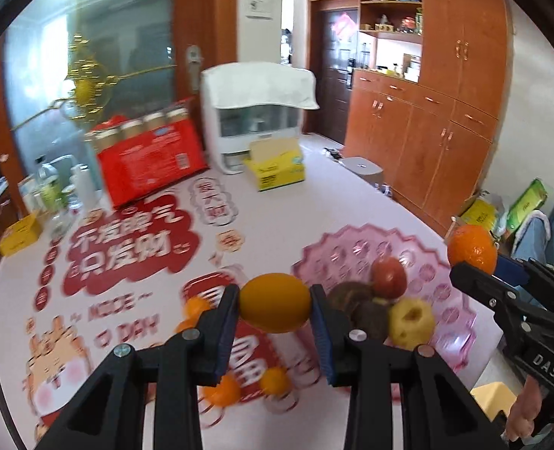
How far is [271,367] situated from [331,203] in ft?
1.249

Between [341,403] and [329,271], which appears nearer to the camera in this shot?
[341,403]

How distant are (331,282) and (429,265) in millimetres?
172

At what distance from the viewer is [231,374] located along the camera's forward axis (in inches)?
9.52

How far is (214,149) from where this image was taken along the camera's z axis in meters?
0.583

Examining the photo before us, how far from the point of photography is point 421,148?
4.909 feet

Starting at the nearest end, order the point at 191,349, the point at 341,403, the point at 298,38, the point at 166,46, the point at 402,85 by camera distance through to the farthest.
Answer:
the point at 191,349 < the point at 341,403 < the point at 166,46 < the point at 402,85 < the point at 298,38

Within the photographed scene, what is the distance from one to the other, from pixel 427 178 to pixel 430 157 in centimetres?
17.3

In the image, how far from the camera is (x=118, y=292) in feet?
1.043

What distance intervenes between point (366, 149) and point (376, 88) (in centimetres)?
60.0

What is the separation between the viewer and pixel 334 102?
108.88 inches

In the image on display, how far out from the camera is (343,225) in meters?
0.470

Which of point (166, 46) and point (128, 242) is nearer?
point (128, 242)

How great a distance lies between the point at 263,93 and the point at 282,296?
0.529 meters

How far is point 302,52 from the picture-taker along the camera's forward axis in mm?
2525

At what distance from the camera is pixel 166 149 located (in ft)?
1.734

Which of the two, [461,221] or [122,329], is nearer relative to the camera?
[122,329]

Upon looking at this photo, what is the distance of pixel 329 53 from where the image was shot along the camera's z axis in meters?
2.444

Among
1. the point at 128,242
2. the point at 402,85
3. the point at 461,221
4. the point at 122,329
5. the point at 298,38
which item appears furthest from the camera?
the point at 298,38

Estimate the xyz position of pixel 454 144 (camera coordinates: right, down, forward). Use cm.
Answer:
(126.0, -58.4, 122.4)

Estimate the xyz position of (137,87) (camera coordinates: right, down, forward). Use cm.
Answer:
(-40.8, -41.4, 51.2)

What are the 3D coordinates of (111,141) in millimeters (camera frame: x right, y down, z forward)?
(-395, -207, 433)

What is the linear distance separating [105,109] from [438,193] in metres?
2.015
